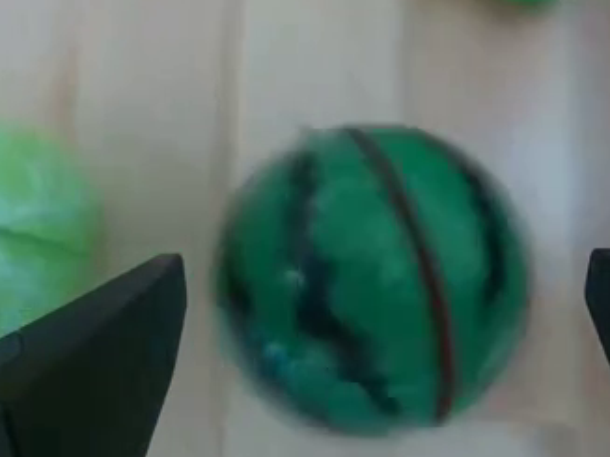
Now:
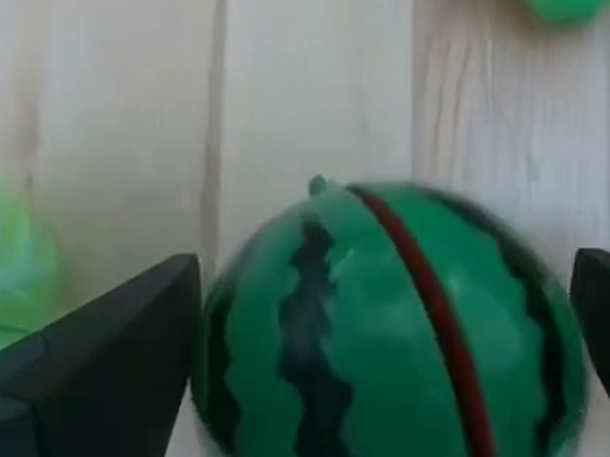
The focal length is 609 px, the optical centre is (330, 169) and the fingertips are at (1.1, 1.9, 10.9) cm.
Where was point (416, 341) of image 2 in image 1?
[395, 251]
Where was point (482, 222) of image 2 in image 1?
[453, 163]
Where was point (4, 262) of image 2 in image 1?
[57, 196]
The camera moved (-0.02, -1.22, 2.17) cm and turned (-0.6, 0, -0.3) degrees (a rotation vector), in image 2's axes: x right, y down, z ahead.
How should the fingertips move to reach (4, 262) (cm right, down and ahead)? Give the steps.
Same point in image 1: (57, 196)
Lens distortion: small
Without the rotation = (57, 196) rotated by (0.6, 0, 0.3) degrees = (57, 188)
Shift in y = 188 − 262 = -74 px
Pixels from centre = 188 − 169 = 19 px
Depth = (focal length × move down − pixels from centre × move ahead) / shift = (609 × (-1.22) − 19 × 2.17) / (-74) = (-742.98 − 41.23) / (-74) = -784.21 / (-74) = 10.6 cm
Right of the camera = (x − centre x) × depth / focal length = (4 − 330) × 10.6 / 609 = -5.7 cm
Down from the camera = (y − centre y) × depth / focal length = (262 − 169) × 10.6 / 609 = 1.6 cm
Offset = (right, down, depth) − fingertips = (-5.7, 1.6, 10.6) − (1.1, 1.9, 10.9) = (-6.8, -0.3, -0.3) cm
Between the fingers? no
